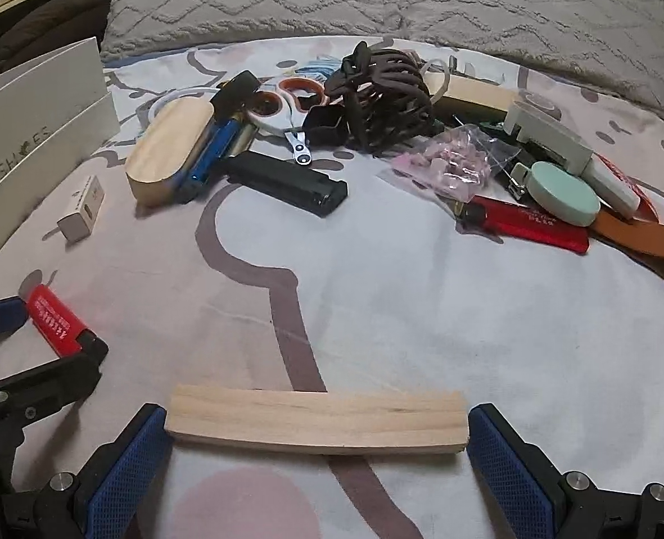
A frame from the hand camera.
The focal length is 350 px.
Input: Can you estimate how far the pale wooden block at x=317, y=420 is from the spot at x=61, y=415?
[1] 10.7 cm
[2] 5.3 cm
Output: 1
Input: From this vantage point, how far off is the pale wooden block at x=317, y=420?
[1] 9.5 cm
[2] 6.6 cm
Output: 1
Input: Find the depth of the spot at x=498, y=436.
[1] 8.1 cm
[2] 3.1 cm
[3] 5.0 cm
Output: 1
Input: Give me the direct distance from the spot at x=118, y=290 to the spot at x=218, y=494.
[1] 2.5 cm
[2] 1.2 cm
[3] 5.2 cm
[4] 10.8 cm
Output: 4
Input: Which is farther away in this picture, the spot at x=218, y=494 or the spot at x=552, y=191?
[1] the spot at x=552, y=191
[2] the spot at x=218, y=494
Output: 1
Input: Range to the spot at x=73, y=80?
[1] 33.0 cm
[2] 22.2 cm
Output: 2
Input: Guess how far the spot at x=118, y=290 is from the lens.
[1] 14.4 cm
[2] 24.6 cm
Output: 1
